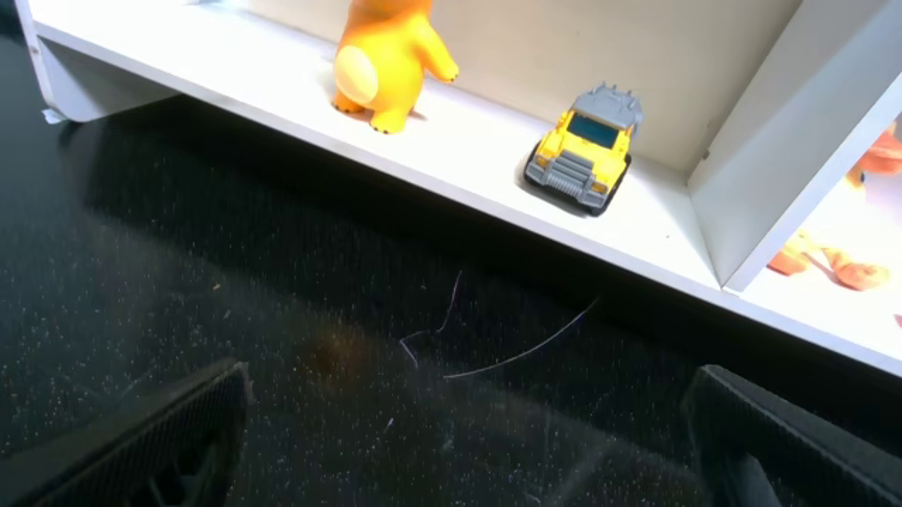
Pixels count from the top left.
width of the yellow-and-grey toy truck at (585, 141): 54 mm
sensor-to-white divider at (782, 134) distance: 289 mm
